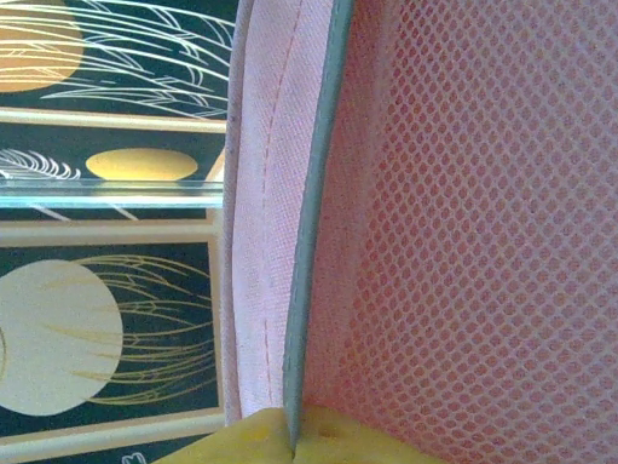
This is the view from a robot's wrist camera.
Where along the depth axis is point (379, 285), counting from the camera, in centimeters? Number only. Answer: 11.1
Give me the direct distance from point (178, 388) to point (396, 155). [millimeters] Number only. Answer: 814
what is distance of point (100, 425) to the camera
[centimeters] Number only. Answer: 76.9
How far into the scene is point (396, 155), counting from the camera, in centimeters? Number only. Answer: 11.4
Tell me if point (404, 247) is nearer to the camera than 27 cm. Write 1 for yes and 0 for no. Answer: 1
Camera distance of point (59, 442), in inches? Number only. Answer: 29.1
